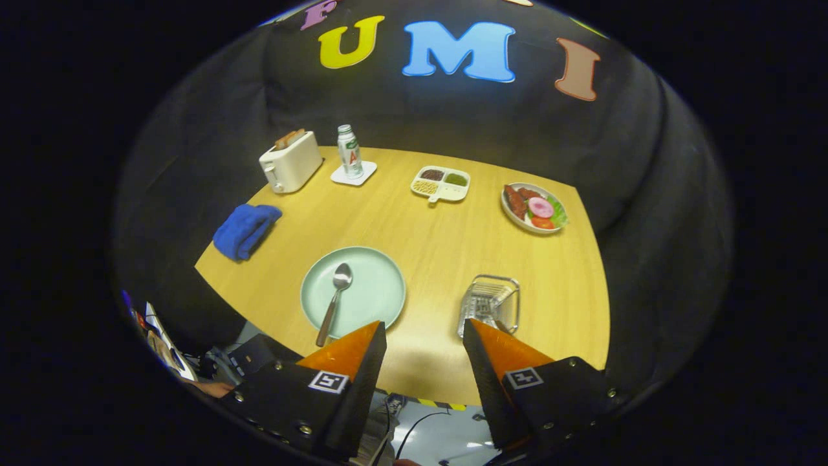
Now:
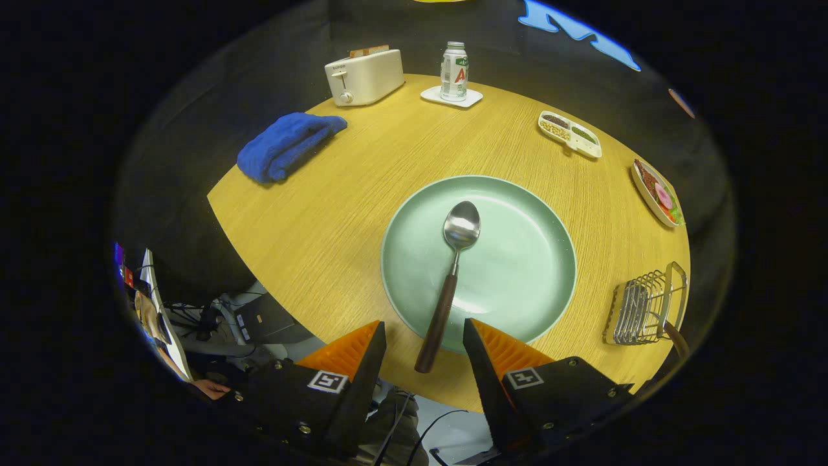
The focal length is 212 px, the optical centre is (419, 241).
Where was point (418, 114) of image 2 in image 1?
[329, 196]
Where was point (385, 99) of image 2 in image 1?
[306, 185]
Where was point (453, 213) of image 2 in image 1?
[336, 271]
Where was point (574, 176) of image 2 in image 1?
[431, 225]
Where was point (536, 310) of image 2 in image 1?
[386, 319]
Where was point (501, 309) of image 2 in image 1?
[366, 320]
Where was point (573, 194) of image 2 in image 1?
[426, 240]
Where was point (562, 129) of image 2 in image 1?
[432, 183]
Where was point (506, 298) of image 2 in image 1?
[369, 314]
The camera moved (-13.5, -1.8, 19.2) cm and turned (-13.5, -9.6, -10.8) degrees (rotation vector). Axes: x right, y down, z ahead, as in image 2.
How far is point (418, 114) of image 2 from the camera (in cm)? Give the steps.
In image 1: (329, 196)
Lens distortion: too large to triangulate
Depth: about 37.5 cm
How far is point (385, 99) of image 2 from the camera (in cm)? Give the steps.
In image 1: (306, 185)
Lens distortion: too large to triangulate
Depth: about 42.8 cm
